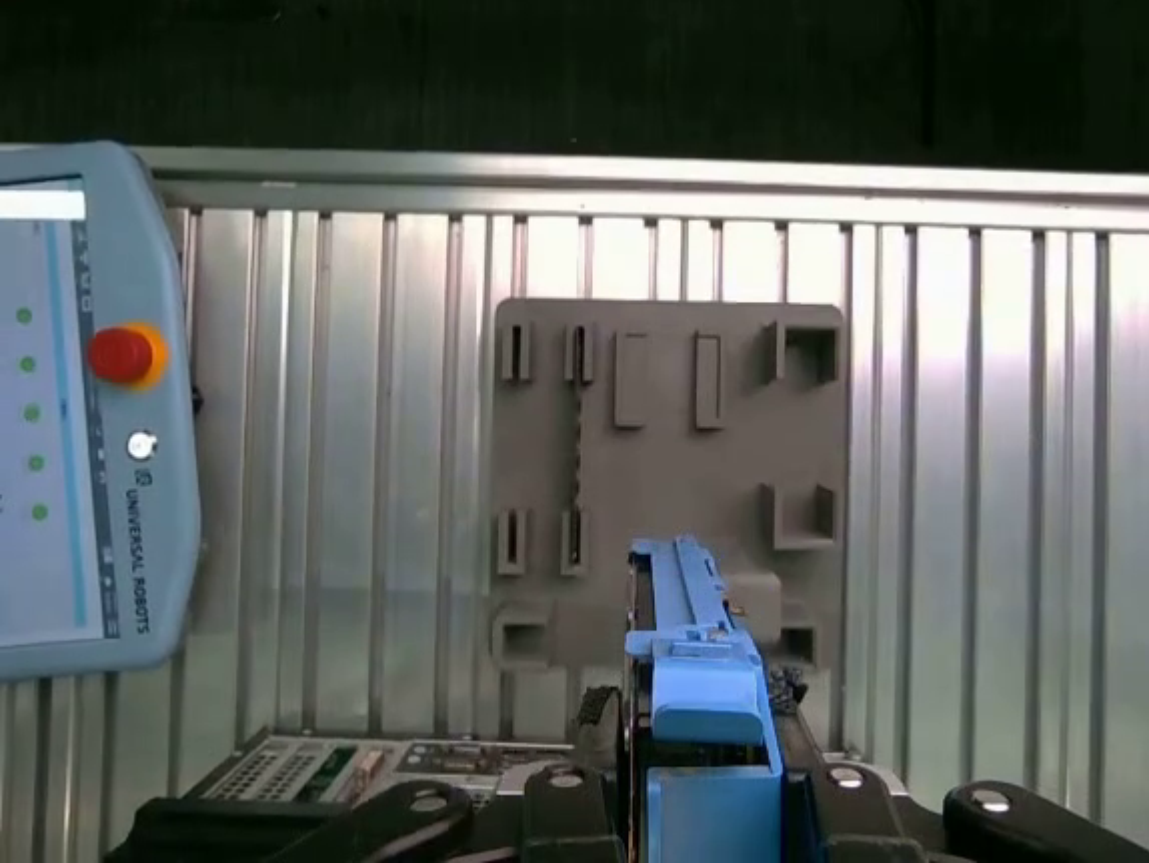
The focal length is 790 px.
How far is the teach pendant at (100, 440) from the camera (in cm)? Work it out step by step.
Real span ≈ 29.3 cm
Edges: (100, 143), (100, 671)
Apparent span = 671 - 143 = 528 px
Depth = focal length · real span / apparent span = 790 · 29.3 / 528 = 43.8 cm
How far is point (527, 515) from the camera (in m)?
0.46
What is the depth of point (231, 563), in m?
0.47
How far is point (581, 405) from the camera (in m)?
0.47
